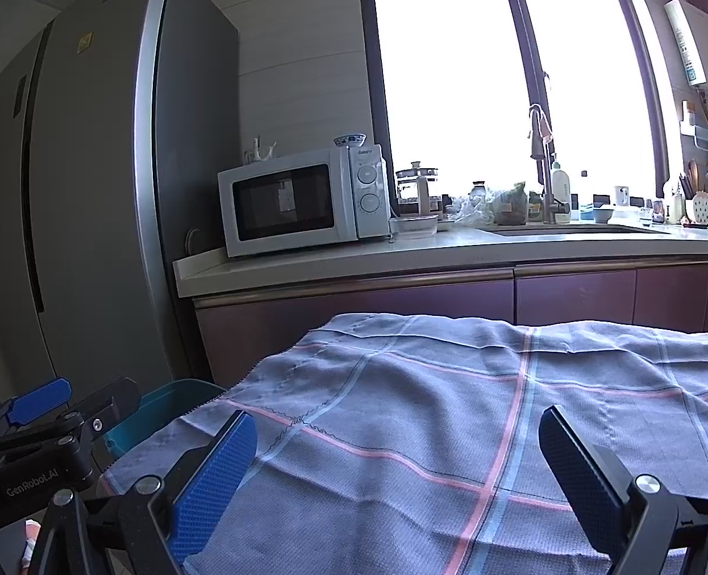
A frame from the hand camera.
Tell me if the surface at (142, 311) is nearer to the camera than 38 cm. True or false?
false

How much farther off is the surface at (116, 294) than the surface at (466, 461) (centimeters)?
45.8 cm

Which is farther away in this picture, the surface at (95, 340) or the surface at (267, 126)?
the surface at (267, 126)

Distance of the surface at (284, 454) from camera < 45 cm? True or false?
true

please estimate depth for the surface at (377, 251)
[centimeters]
71.6 cm

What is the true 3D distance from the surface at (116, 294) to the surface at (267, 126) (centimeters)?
83.4 cm

